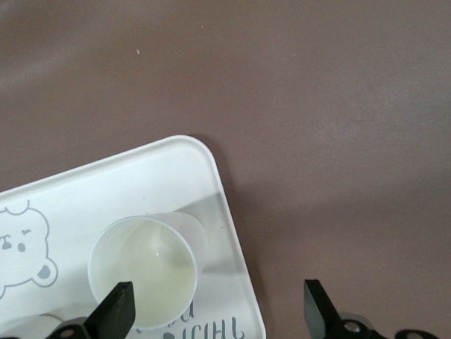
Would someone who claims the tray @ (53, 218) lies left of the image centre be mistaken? No
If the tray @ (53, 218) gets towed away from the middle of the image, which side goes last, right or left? Right
